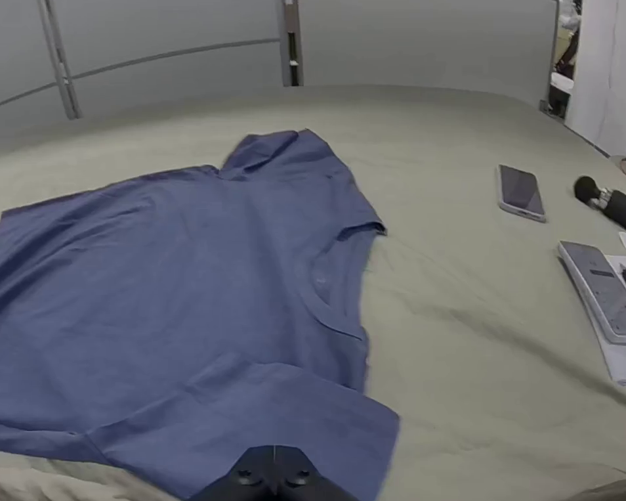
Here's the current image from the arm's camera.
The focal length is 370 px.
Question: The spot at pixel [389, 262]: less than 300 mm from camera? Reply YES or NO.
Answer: NO

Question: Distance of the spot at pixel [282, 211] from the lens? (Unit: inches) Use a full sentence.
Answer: The camera is separated from the spot at pixel [282, 211] by 18.6 in.

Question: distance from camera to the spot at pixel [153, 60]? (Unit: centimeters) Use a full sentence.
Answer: From the viewpoint of this photo, the spot at pixel [153, 60] is 137.0 cm away.

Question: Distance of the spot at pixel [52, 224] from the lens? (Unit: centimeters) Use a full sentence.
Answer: Seen from the camera, the spot at pixel [52, 224] lies at a depth of 47.3 cm.

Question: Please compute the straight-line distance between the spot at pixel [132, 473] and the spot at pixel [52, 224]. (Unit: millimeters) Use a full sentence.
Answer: From the spot at pixel [132, 473] to the spot at pixel [52, 224] it is 420 mm.

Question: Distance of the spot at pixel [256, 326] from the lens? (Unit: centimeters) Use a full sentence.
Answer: Along the camera's viewing axis, the spot at pixel [256, 326] is 32.9 cm out.

